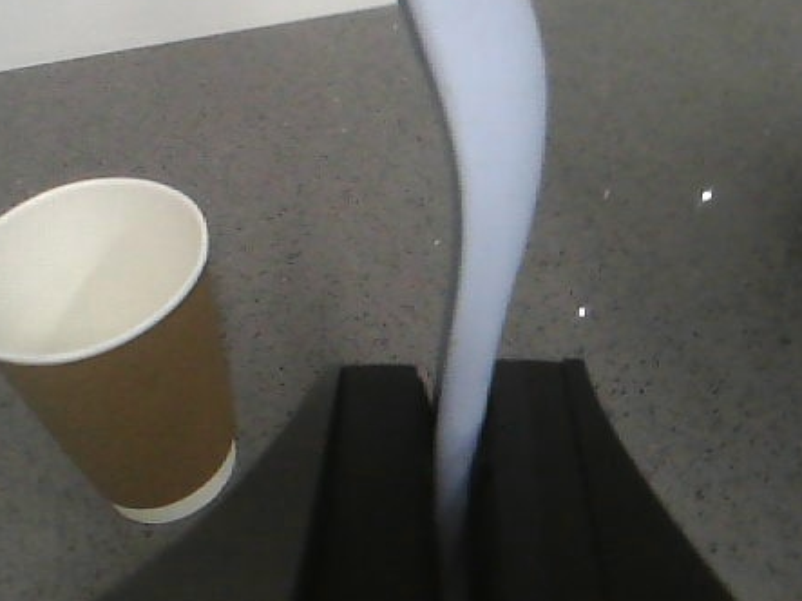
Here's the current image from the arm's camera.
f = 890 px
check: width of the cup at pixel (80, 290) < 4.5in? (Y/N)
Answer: Y
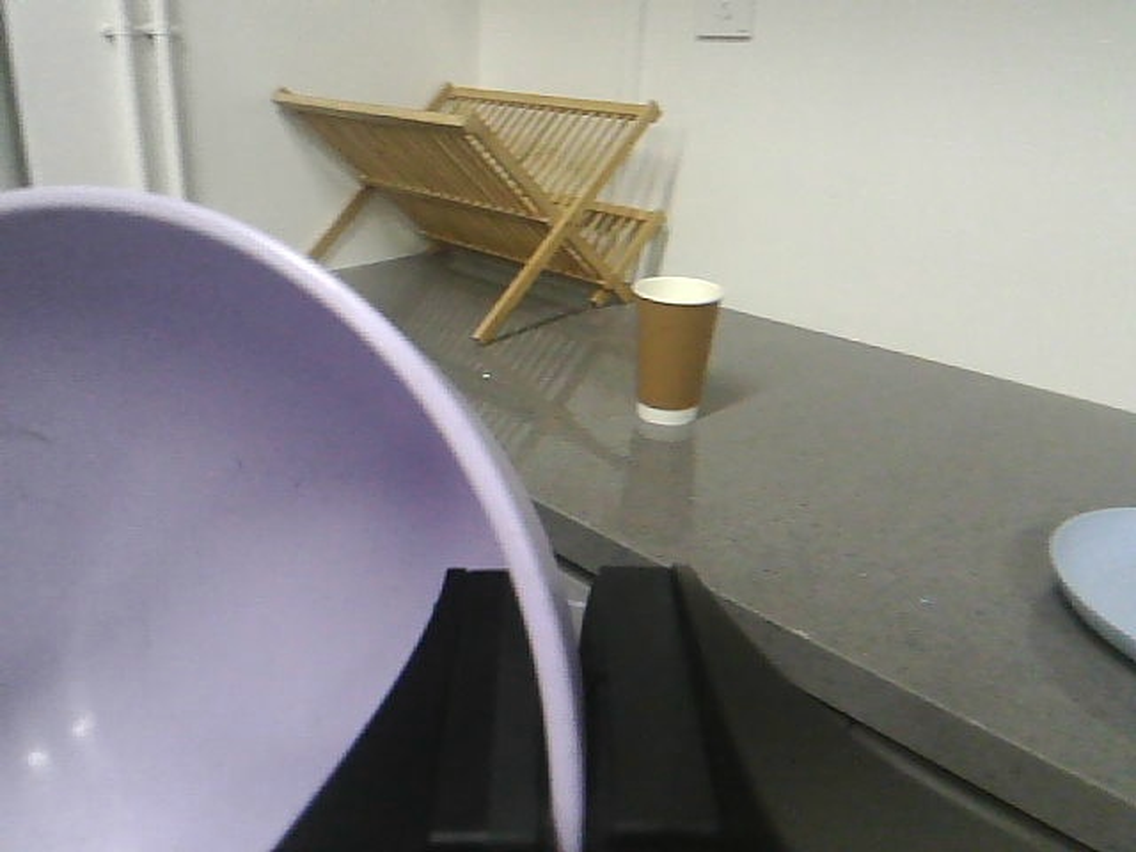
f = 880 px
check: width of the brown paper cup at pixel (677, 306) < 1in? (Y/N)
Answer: N
